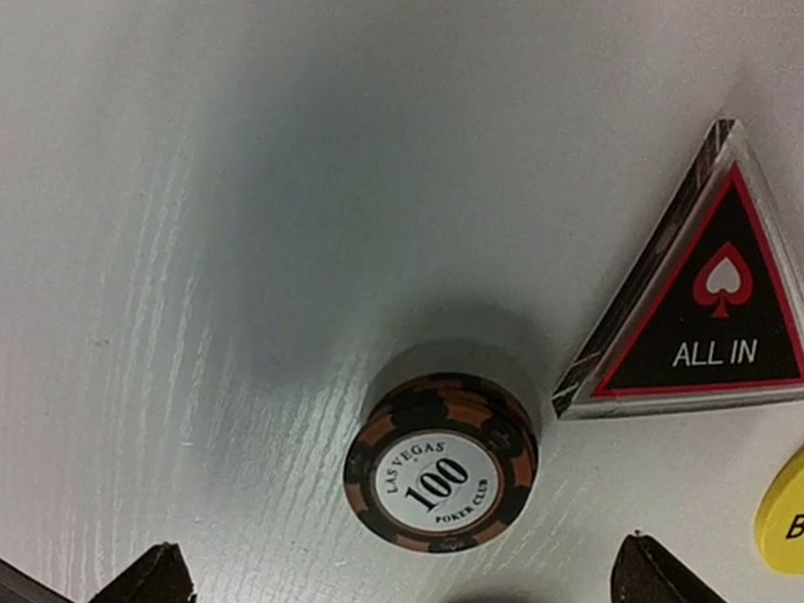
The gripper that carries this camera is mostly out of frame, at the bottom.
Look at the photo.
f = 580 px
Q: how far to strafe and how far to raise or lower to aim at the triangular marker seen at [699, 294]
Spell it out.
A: six centimetres to the right / four centimetres up
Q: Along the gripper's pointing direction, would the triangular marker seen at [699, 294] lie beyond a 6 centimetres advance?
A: no
